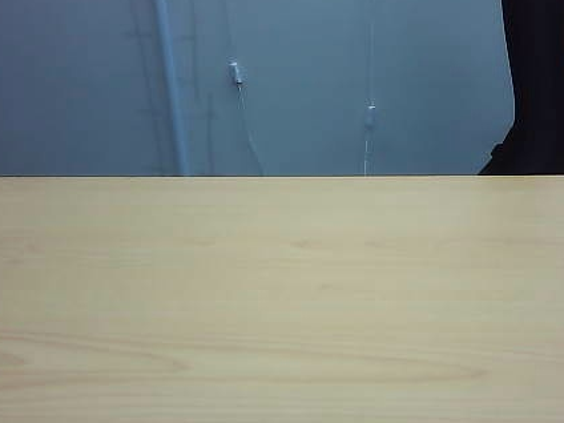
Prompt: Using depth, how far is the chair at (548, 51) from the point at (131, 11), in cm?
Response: About 127.1 centimetres

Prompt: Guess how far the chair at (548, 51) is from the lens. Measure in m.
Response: About 1.293 metres

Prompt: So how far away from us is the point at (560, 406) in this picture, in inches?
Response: About 13.6 inches

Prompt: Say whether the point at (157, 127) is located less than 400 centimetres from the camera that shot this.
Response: Yes

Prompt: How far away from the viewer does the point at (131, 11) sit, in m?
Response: About 1.962 metres

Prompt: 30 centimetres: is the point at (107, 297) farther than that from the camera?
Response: Yes

